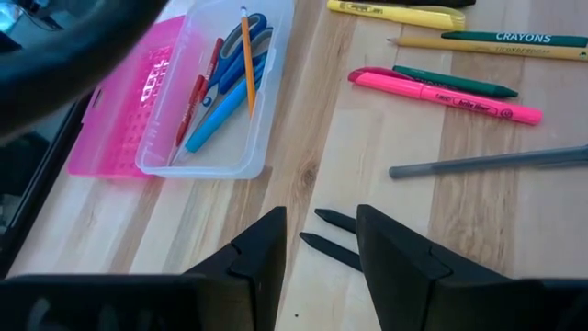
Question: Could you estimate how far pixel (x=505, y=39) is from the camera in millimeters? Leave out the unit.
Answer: 210

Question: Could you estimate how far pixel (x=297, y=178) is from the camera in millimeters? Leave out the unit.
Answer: 249

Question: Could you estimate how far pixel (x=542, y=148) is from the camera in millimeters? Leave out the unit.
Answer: 182

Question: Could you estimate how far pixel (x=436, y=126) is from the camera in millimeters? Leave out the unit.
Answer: 215

